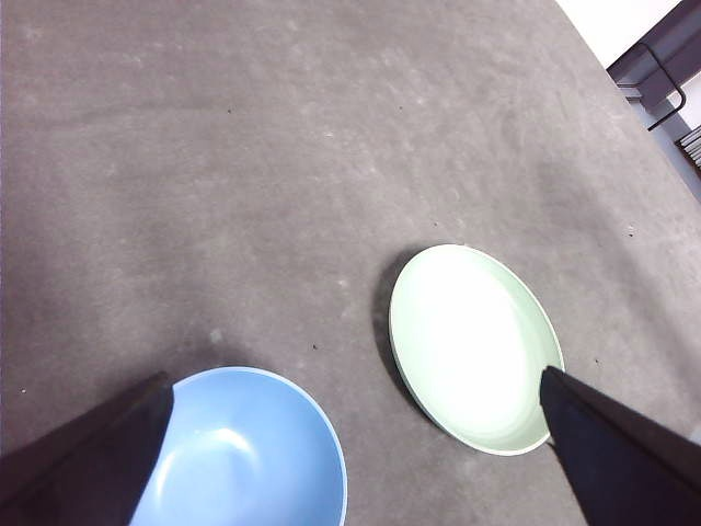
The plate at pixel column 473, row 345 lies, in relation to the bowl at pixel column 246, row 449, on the right side of it in the image.
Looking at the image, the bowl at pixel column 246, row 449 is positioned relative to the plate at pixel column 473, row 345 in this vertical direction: down.
